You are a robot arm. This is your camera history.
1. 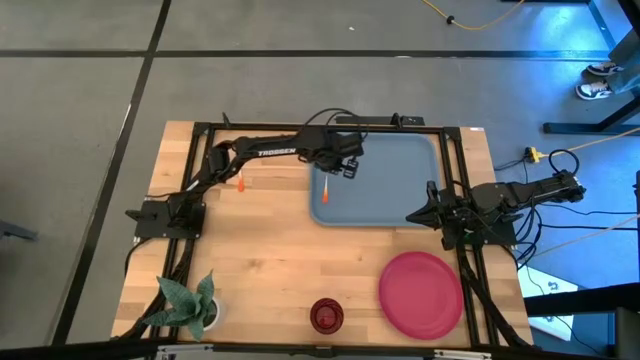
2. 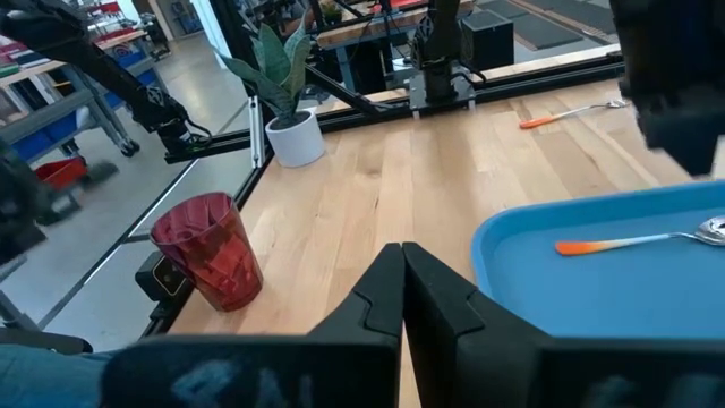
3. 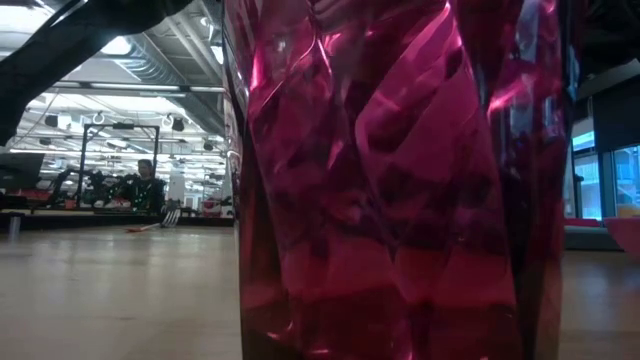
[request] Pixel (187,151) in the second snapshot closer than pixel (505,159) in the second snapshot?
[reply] Nope
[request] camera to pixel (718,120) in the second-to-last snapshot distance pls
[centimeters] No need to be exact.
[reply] 20
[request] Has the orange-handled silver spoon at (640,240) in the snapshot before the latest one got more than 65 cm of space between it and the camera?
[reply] Nope
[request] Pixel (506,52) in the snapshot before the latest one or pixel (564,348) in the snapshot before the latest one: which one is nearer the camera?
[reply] pixel (564,348) in the snapshot before the latest one
